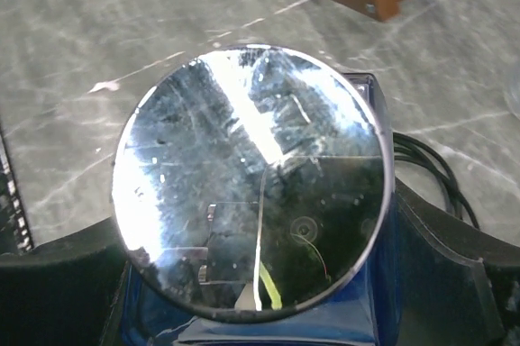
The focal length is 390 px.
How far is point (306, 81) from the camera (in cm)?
8.3
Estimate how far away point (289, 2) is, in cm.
46.8
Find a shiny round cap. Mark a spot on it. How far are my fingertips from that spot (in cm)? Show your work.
Where the fingertips would meet: at (293, 177), depth: about 14.9 cm
Shiny round cap: at (251, 195), depth: about 7.6 cm
Forward = object depth - fingertip depth = 7.6 - 14.9 = -7.3 cm
Right of the fingertips: about -0.5 cm
Down from the fingertips: about -0.6 cm
Straight-line distance = sqrt(forward^2 + right^2 + down^2) = sqrt((-7.3)^2 + (-0.5)^2 + (-0.6)^2) = 7.3 cm
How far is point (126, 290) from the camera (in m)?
0.078
